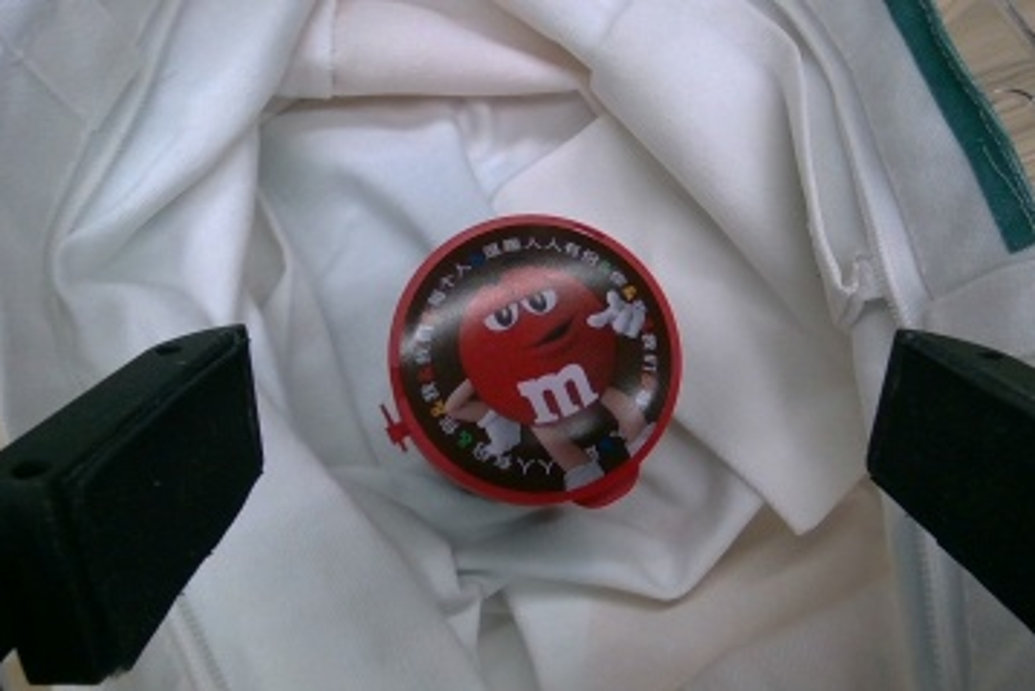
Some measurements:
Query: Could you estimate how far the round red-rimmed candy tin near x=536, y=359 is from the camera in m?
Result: ~0.134m
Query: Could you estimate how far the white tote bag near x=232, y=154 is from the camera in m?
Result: ~0.179m
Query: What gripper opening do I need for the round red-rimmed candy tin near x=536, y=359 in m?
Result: ~0.063m
